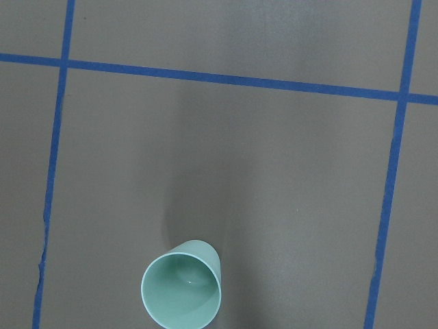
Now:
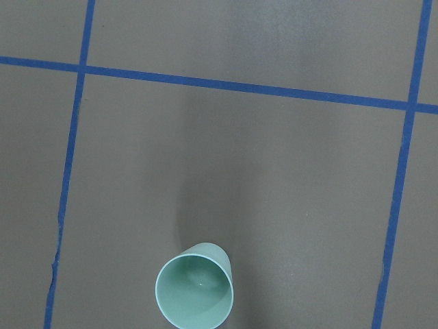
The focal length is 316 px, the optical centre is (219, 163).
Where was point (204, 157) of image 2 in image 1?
[192, 152]
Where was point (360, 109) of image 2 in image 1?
[350, 100]
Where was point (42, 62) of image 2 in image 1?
[23, 57]
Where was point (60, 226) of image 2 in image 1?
[46, 225]
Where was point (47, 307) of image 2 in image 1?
[35, 308]
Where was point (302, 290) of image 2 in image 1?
[294, 287]
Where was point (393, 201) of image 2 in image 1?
[385, 194]
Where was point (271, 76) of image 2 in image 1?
[259, 68]
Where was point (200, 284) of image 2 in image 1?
[190, 282]
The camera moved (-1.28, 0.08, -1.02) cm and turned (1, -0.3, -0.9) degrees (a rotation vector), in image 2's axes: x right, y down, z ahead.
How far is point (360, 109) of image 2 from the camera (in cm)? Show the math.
In image 1: (350, 100)
Lens distortion: small
Without the rotation = (350, 100) rotated by (-1, 0.3, 0.9) degrees = (352, 108)
Parallax in x = 352 - 360 = -8 px, too small to triangulate
Depth: about 36.9 cm
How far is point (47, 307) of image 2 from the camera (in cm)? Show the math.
In image 1: (35, 308)
Lens distortion: small
Without the rotation = (35, 308) rotated by (-1, 0.3, 0.9) degrees = (33, 311)
Parallax in x = 33 - 47 = -14 px
Pixels from centre = 33 - 219 = -186 px
Depth = (focal length * move right - pixels from centre * move ahead) / parallax = (316 * (-1.28) - (-186) * (-1.02)) / (-14) = (-404.48 - 189.72) / (-14) = -594.2 / (-14) = 42.4 cm
